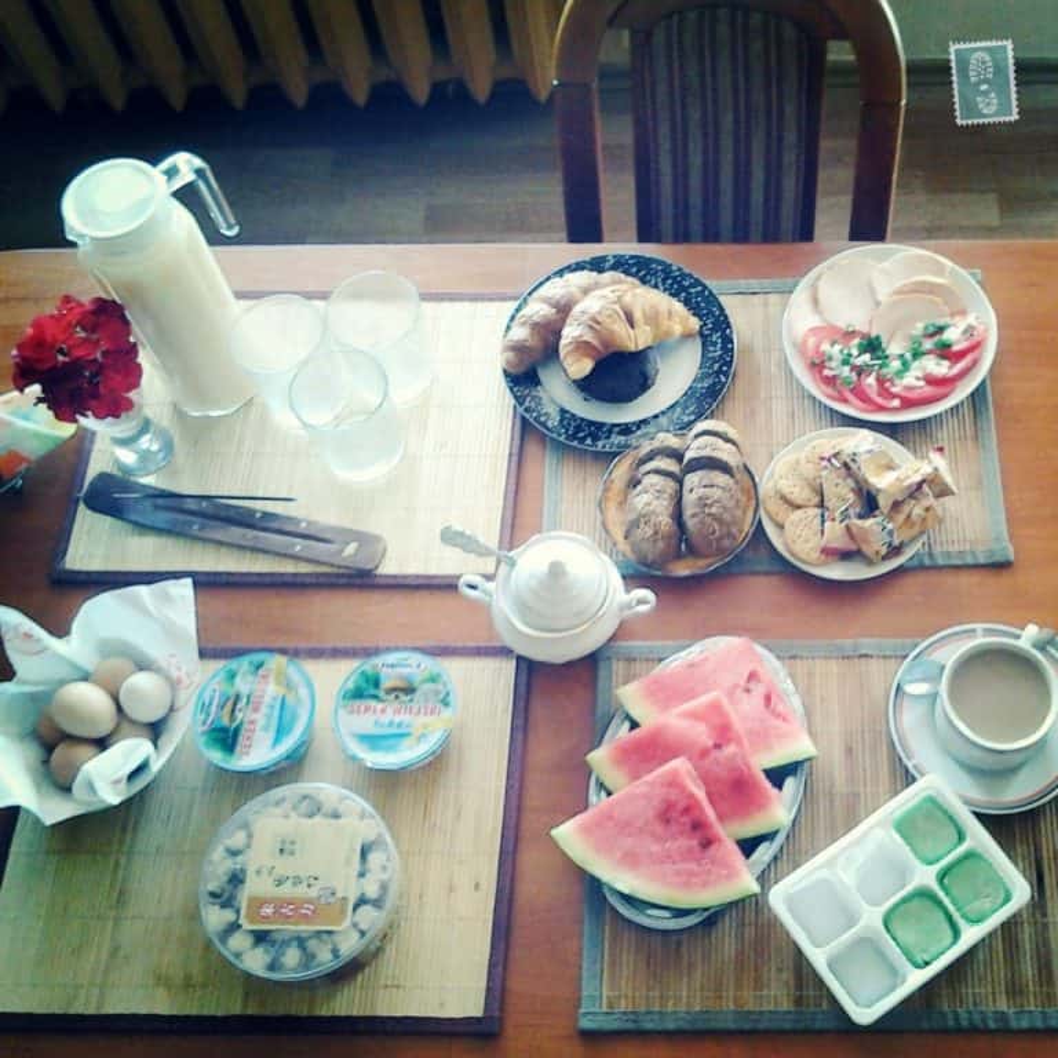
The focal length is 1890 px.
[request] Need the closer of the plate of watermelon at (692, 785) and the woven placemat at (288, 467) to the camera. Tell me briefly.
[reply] The plate of watermelon, it seems.
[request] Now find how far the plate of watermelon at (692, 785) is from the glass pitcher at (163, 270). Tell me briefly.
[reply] Roughly 2.0 ft in a straight line.
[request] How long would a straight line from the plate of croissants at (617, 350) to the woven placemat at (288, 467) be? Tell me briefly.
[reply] Looks like 1.0 ft.
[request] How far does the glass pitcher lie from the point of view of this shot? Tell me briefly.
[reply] The camera is 5.1 ft from the glass pitcher.
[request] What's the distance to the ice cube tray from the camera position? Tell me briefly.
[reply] It's 4.4 ft away.
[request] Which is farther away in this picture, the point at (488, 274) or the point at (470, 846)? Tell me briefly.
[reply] That would be the point at (488, 274).
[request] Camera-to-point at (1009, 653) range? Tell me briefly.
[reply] I'd estimate 4.6 ft.
